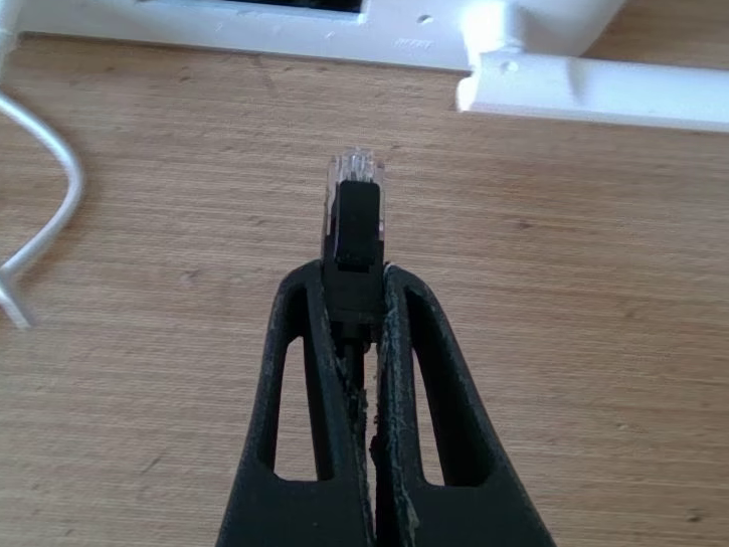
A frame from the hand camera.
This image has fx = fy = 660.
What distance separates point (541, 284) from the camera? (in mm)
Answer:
170 mm
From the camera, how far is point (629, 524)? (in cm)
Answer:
15.4 cm
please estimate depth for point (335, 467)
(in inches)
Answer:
3.3 in
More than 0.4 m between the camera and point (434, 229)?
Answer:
nope
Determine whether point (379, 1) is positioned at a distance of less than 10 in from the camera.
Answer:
yep
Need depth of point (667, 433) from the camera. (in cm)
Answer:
16.1 cm
